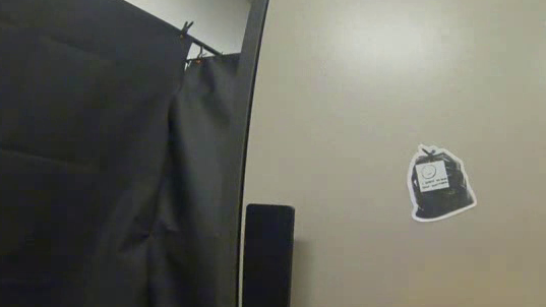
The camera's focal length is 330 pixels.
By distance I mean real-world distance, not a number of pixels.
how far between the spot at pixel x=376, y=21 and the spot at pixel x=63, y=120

About 0.678 m

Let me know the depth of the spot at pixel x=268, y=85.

About 0.253 m

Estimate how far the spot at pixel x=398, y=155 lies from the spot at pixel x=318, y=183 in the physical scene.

About 0.056 m

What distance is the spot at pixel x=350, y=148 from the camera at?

About 0.210 m

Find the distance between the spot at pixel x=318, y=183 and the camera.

About 0.212 m

